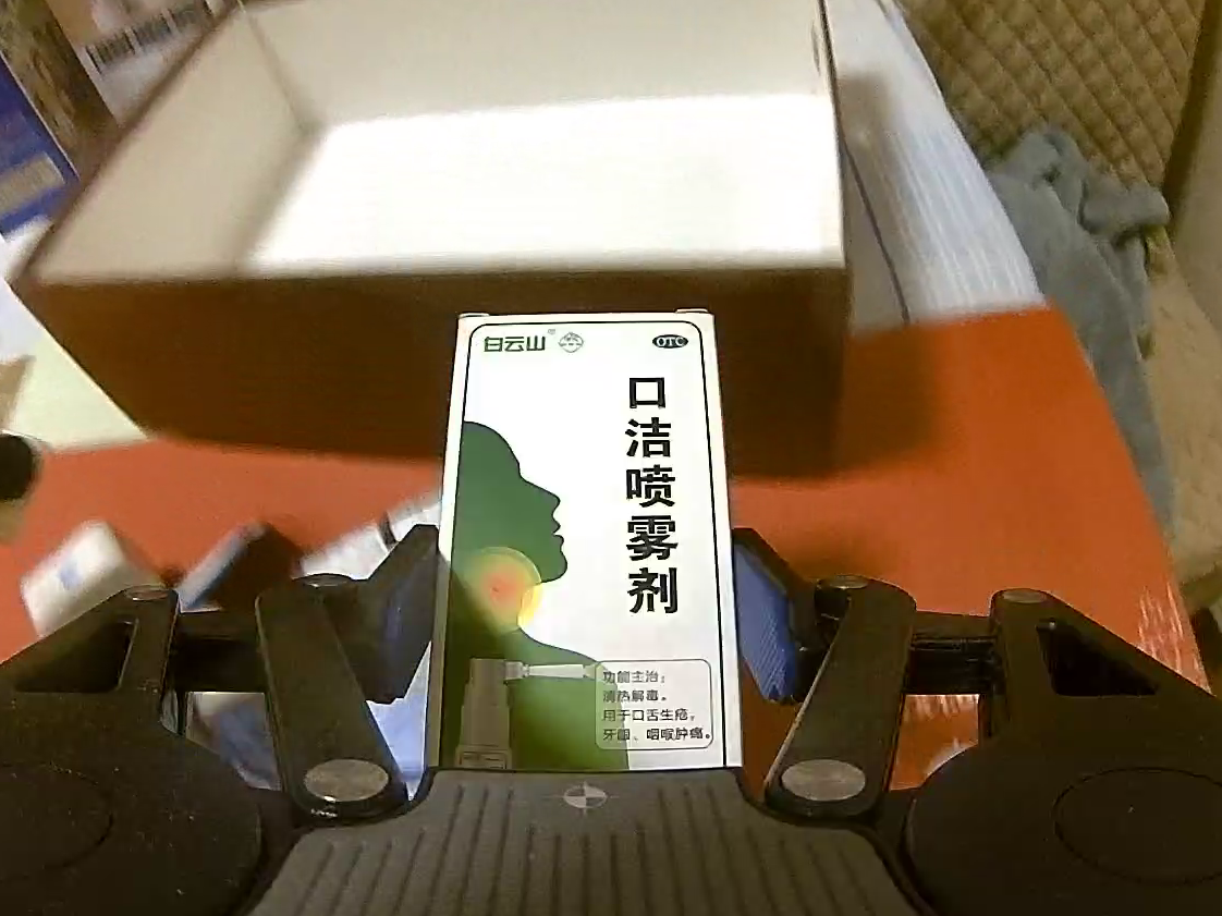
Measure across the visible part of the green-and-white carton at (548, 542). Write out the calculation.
True span ≈ 4.4 cm
Edges: (441, 544), (729, 540)
Span in the image = sqrt((729 - 441)^2 + (544 - 540)^2) = 288 px
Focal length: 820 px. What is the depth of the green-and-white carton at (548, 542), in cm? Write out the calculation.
Distance = focal length * true span / span in the image = 820 * 4.4 / 288 = 12.5 cm
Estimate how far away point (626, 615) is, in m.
0.114
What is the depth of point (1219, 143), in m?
0.662
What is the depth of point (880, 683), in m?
0.072
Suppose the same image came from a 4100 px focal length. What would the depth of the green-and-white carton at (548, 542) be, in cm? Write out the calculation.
Distance = focal length * true span / span in the image = 4100 * 4.4 / 288 = 62.6 cm
